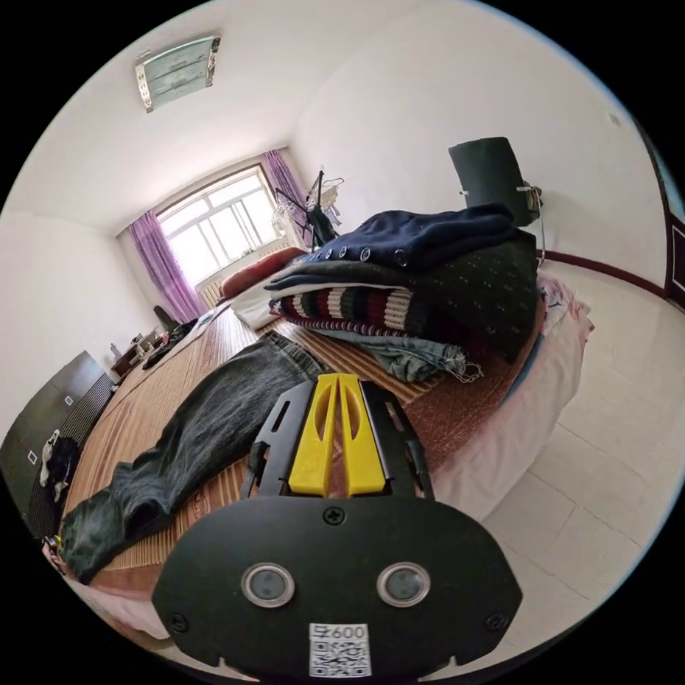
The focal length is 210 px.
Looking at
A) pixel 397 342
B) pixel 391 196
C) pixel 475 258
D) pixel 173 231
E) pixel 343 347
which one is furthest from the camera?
pixel 173 231

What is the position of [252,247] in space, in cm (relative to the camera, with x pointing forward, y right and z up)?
(398.2, -191.3, 204.8)

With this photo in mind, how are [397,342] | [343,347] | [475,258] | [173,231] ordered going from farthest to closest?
[173,231] → [343,347] → [397,342] → [475,258]

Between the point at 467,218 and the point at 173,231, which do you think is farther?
the point at 173,231

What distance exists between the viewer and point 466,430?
6.93 inches

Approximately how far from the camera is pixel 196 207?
3118 mm

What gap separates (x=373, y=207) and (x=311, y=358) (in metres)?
3.137

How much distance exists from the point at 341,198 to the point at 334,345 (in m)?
3.614

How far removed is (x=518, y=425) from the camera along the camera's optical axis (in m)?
0.162

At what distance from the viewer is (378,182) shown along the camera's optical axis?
7.525 feet

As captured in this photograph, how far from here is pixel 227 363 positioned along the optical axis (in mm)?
399

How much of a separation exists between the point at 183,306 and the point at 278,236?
2406 mm

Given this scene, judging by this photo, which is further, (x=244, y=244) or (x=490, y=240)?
(x=244, y=244)

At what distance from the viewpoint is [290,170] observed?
3.405 meters

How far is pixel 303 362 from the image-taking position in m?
0.310

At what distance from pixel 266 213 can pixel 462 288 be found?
15.947 ft

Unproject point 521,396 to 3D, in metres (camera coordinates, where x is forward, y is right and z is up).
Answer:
(0.185, 0.207, -0.060)

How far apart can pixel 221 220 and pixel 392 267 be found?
4.810 m

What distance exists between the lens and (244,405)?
0.902ft

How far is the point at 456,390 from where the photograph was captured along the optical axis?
217 mm

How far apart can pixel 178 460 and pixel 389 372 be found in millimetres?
363

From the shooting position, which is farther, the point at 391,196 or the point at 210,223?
the point at 210,223

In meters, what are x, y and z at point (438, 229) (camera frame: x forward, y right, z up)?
(0.197, 0.105, 0.124)
